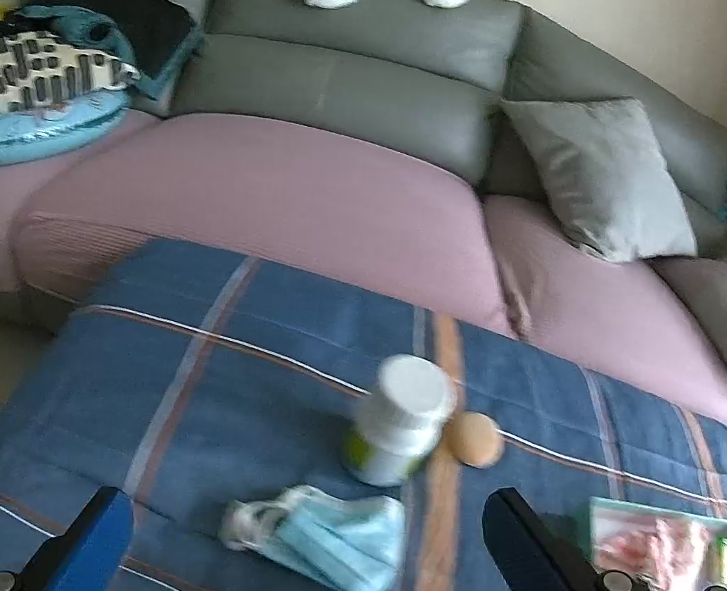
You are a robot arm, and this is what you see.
At what distance from the camera does the spot at pixel (352, 7) appear? Round it. Answer in a sentence.
The spot at pixel (352, 7) appears at a camera distance of 0.87 m.
How far away does the spot at pixel (286, 227) sit from the point where this was shot? Round it. Answer in a sentence.
In camera coordinates, the spot at pixel (286, 227) has a depth of 0.57 m.
How far do you reckon the spot at pixel (666, 274) is from the spot at pixel (371, 440)? Round it. Answer in a sentence.
Taking depth into account, the spot at pixel (666, 274) and the spot at pixel (371, 440) are 0.91 m apart.
What depth would a depth sensor at the camera report for the spot at pixel (5, 355)? Round it. Answer in a sentence.
Along the camera's viewing axis, the spot at pixel (5, 355) is 0.62 m out.
How far off is the spot at pixel (352, 7) from the spot at pixel (286, 227)? Round it. Answer in a sentence.
A string stretched from the spot at pixel (286, 227) to the spot at pixel (352, 7) would measure 0.68 m.
how far the spot at pixel (433, 261) from the spot at pixel (405, 112)
Round it. Answer in a sentence.
Taking depth into account, the spot at pixel (433, 261) and the spot at pixel (405, 112) are 0.48 m apart.
I need to know which of the spot at pixel (405, 112) and the spot at pixel (433, 261) is farther from the camera. Answer in a sentence.
Between the spot at pixel (405, 112) and the spot at pixel (433, 261), the one lying at greater depth is the spot at pixel (405, 112).
Camera-to-spot at pixel (666, 274) range? Round it. Answer in a sentence.
In camera coordinates, the spot at pixel (666, 274) has a depth of 0.83 m.
